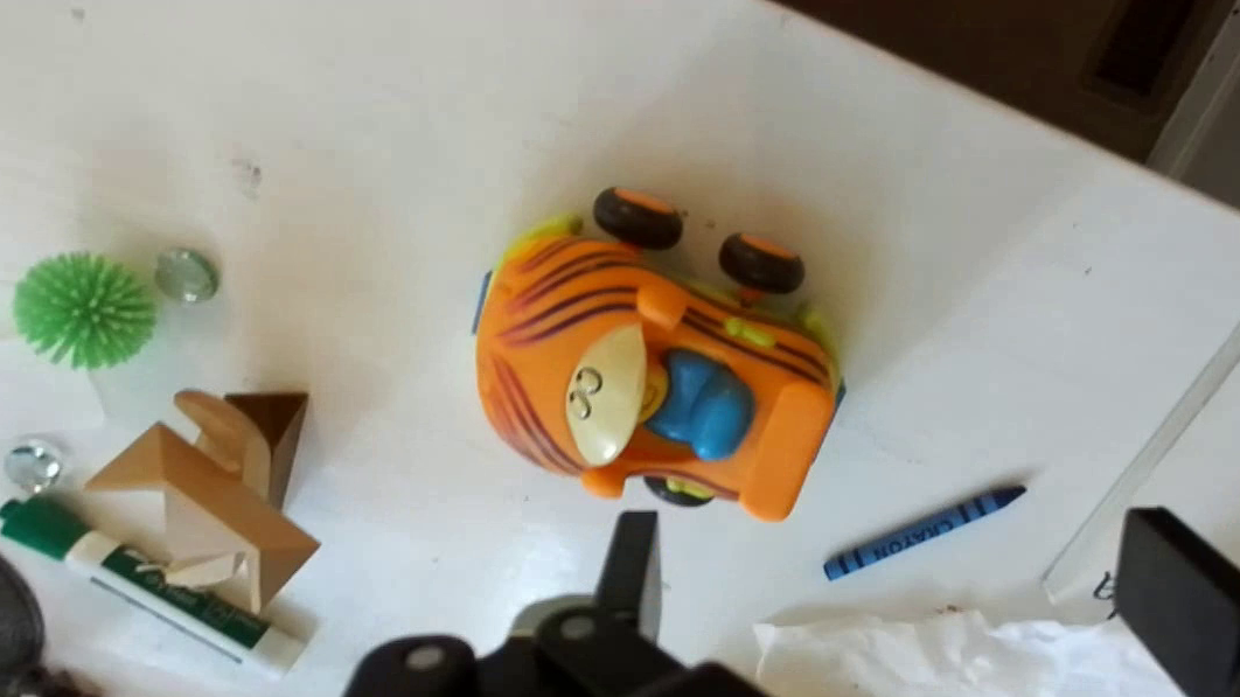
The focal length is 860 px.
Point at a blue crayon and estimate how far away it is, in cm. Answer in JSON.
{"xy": [925, 534], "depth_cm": 33.7}
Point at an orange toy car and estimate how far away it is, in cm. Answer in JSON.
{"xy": [657, 374], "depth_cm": 26.1}
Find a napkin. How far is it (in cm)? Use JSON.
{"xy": [961, 670], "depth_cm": 36.2}
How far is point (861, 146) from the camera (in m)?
0.280
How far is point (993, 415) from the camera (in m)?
0.320
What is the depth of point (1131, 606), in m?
0.151
